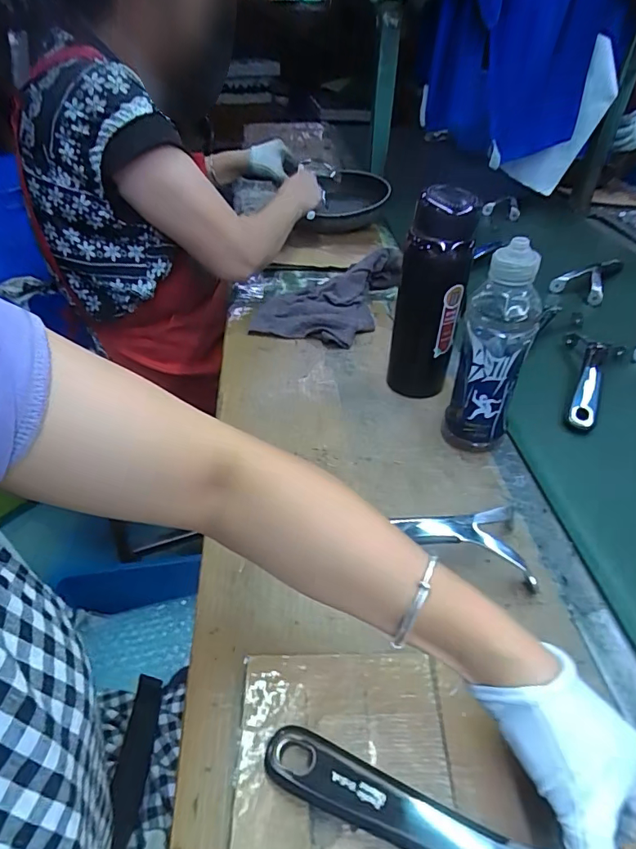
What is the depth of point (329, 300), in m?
0.758
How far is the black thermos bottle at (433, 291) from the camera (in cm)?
56.2
